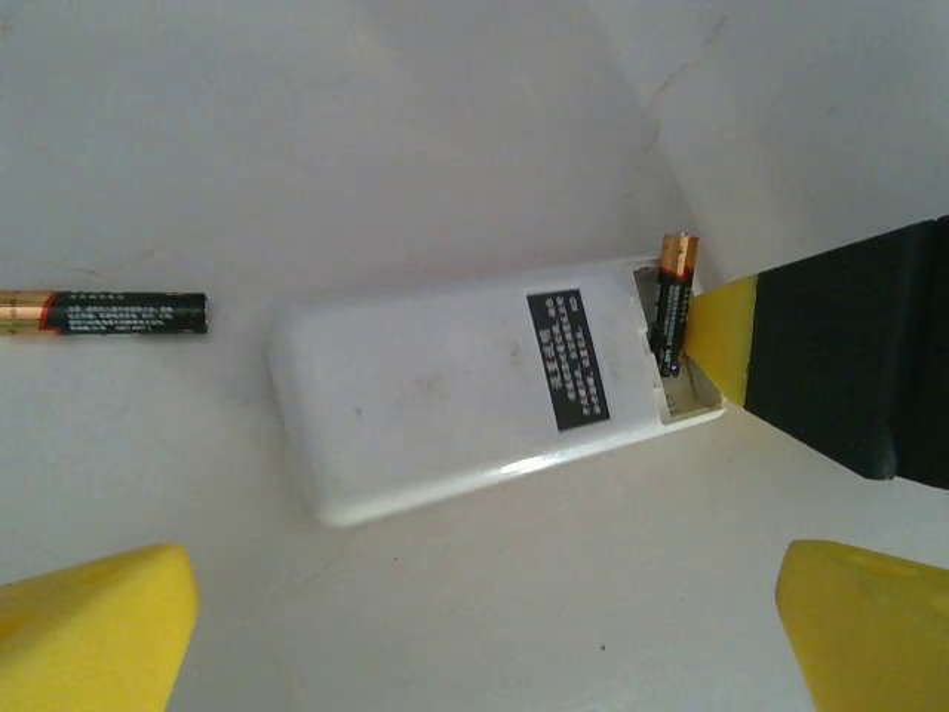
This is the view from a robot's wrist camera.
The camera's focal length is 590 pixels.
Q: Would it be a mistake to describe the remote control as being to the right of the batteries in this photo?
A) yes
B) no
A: B) no
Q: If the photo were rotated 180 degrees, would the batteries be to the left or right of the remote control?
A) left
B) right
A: B) right
